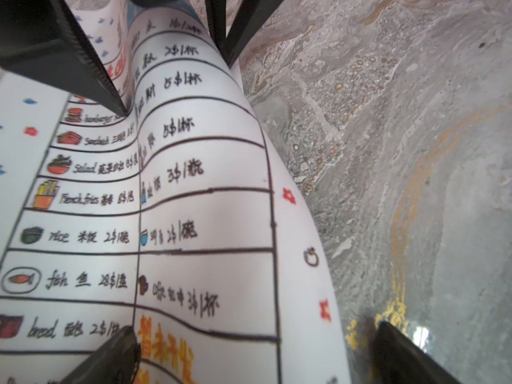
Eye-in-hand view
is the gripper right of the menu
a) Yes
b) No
a)
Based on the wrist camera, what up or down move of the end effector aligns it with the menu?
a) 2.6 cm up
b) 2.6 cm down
a)
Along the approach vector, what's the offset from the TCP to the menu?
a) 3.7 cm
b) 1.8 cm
a)
